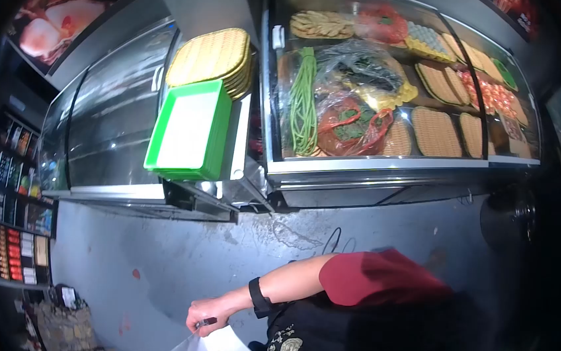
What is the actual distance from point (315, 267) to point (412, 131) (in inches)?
31.54

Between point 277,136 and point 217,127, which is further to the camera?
point 277,136

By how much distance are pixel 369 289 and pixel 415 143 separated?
816 millimetres

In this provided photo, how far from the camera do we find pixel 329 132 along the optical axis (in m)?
0.676

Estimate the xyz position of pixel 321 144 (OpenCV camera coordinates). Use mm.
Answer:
(150, -112, 724)

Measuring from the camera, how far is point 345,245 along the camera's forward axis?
4.377ft

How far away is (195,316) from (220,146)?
0.459 meters

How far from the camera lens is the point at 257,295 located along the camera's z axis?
0.366 meters

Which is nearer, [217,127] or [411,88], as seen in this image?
[217,127]

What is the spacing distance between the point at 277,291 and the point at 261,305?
0.066 meters

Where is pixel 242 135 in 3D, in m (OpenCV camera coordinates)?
(-0.125, -0.133, 0.650)

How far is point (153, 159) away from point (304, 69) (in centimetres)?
64.8

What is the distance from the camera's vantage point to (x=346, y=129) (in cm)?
66.8

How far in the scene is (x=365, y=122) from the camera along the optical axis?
653mm

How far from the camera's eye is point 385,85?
0.655 m

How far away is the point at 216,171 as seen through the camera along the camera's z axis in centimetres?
57.7

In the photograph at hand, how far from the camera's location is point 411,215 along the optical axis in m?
1.271

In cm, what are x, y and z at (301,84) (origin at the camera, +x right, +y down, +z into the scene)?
(8.3, -35.8, 74.2)

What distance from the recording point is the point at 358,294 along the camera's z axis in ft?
0.714

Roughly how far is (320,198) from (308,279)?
1.099m
